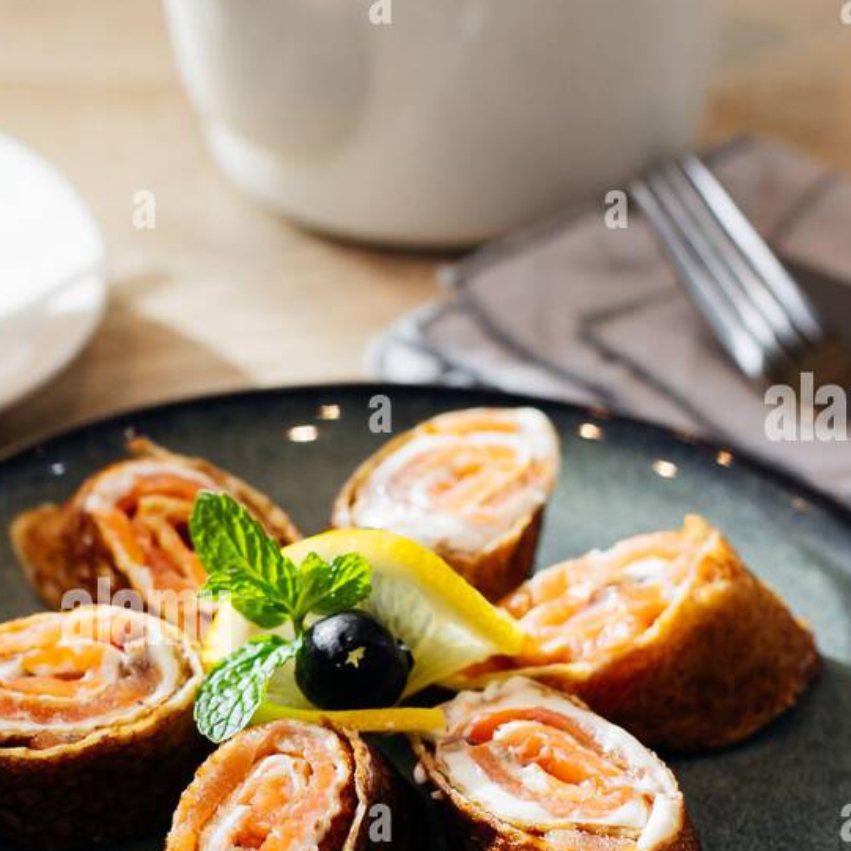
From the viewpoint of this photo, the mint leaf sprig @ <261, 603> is 0.586 m away.
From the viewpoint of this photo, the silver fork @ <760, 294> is 0.734 m away.
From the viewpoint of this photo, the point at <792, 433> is 0.717 m away.
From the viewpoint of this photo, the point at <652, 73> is 0.756 m away.
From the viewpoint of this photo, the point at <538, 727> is 0.582 m away.
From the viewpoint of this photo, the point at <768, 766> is 0.604 m away.
